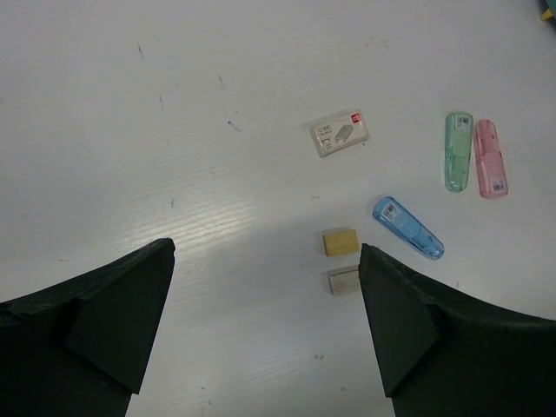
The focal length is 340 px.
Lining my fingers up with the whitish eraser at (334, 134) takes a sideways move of 6.1 centimeters to the right.
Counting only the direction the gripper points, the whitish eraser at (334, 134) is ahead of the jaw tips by 19.4 centimeters.
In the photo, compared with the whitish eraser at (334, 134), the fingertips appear lower.
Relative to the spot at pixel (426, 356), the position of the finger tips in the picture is higher.
